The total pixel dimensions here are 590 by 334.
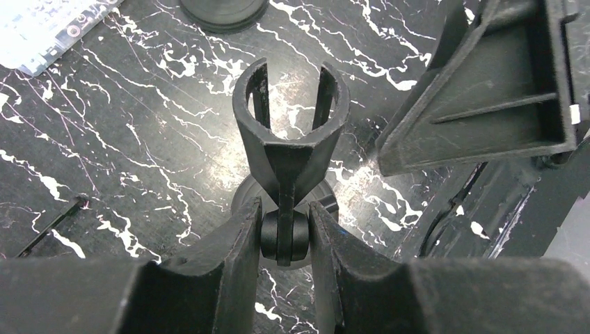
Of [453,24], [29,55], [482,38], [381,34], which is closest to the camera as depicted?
[482,38]

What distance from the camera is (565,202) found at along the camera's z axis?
0.371 meters

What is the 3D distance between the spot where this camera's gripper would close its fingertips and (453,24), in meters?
0.172

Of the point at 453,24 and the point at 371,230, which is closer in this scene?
the point at 453,24

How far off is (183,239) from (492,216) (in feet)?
1.193

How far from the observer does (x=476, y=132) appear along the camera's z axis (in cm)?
14.6

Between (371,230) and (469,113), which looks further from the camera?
(371,230)

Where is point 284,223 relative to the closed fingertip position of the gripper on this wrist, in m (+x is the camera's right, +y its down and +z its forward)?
(0.001, 0.003, -0.033)

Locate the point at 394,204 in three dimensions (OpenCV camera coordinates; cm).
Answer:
(12.3, 4.0, 35.1)

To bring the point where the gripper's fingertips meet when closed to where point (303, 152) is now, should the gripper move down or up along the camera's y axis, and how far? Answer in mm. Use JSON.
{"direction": "up", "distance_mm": 23}

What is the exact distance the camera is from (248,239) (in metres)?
0.095

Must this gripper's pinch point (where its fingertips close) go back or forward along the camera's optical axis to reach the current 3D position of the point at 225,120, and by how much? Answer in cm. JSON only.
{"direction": "forward", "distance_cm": 19.0}

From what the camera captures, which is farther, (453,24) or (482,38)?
(453,24)

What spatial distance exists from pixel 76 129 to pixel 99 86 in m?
0.053

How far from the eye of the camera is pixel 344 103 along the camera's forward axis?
0.095 meters

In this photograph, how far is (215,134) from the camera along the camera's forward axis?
0.336m

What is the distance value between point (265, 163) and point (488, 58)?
0.118 metres

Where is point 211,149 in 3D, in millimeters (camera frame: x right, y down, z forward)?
(-86, -23, 334)

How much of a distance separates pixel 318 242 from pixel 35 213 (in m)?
0.346

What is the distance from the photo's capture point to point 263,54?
1.150 feet

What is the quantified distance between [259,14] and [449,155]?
0.287m

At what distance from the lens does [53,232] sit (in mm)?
310

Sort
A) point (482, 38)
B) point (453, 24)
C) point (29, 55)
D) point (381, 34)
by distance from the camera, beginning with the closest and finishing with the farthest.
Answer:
point (482, 38), point (453, 24), point (29, 55), point (381, 34)

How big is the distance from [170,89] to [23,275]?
33.7 centimetres

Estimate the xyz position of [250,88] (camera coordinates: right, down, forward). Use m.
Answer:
(-0.013, -0.028, 0.103)

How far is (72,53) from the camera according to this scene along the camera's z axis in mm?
329

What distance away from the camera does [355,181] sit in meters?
0.348
